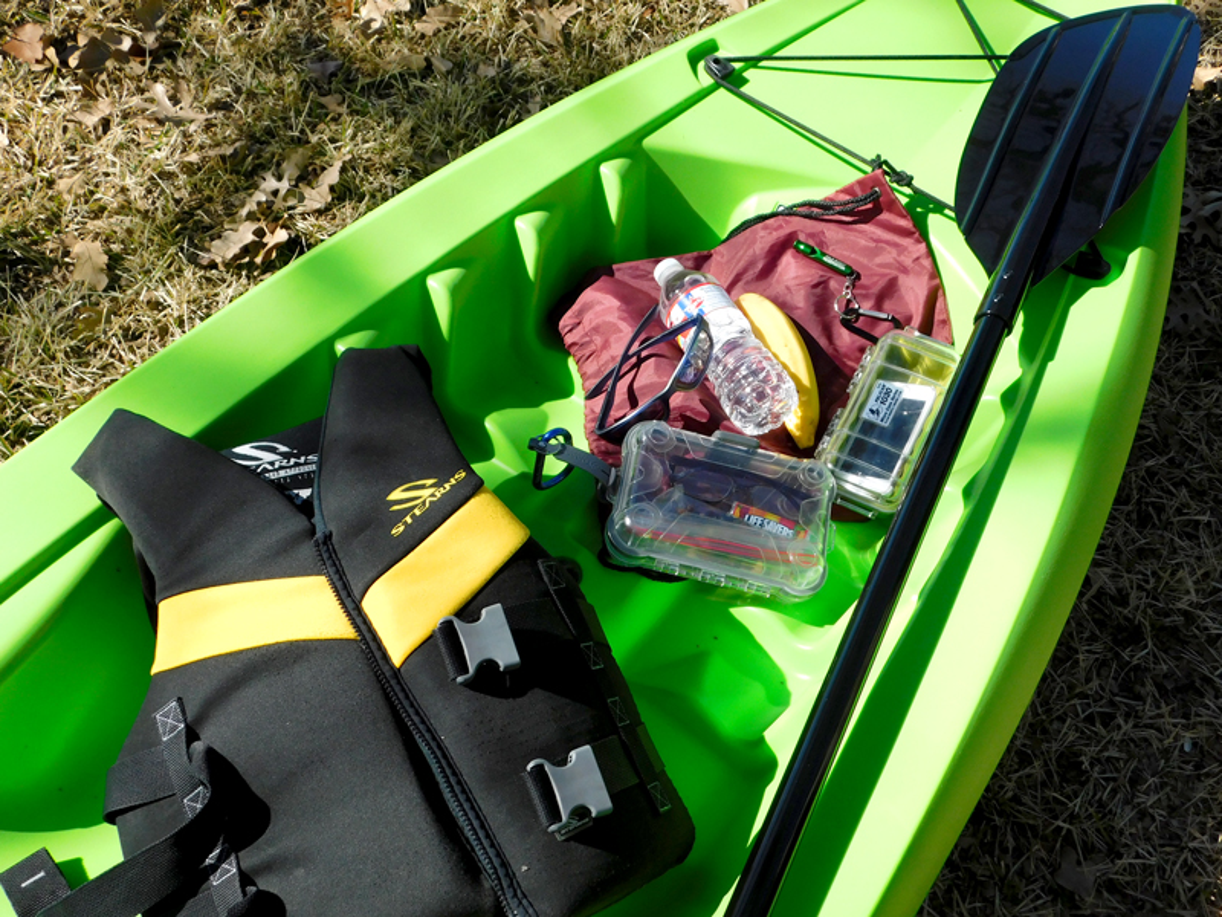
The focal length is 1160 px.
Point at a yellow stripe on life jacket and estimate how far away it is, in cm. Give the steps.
Location: (246, 619)
Endpoints: (158, 633), (338, 604)
Size in pixels = sqrt((338 - 158)**2 + (633 - 604)**2) = 182 px
True size ~ 12.9 cm
Depth = focal length * true size / size in pixels = 1160 * 12.9 / 182 = 82.2 cm
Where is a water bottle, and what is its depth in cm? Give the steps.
Location: (732, 350)
Endpoints: (666, 259), (779, 425)
Size in pixels = sqrt((779 - 666)**2 + (425 - 259)**2) = 201 px
True size ~ 17.9 cm
Depth = focal length * true size / size in pixels = 1160 * 17.9 / 201 = 103.3 cm
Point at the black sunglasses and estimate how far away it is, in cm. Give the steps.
Location: (677, 378)
Endpoints: (594, 431), (707, 323)
Size in pixels = sqrt((707 - 594)**2 + (431 - 323)**2) = 156 px
True size ~ 13.7 cm
Depth = focal length * true size / size in pixels = 1160 * 13.7 / 156 = 101.9 cm
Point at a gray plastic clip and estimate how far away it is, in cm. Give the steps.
Location: (576, 790)
Endpoints: (572, 751), (581, 829)
Size in pixels = sqrt((581 - 572)**2 + (829 - 751)**2) = 79 px
True size ~ 5.2 cm
Depth = focal length * true size / size in pixels = 1160 * 5.2 / 79 = 76.4 cm
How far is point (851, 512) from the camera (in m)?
1.027
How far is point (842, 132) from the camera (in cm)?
116.5
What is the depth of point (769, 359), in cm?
101.9
